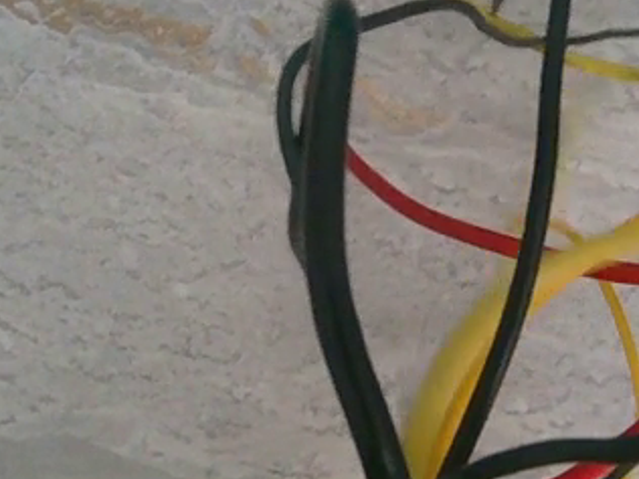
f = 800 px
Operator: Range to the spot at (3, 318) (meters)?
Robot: 0.17
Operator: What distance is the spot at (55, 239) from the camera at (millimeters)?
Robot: 174
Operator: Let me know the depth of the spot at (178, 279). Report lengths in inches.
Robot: 7
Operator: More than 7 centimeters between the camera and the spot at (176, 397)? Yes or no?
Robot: yes
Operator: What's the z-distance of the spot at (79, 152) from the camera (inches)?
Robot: 7
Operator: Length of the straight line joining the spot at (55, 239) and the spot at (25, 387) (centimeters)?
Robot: 3
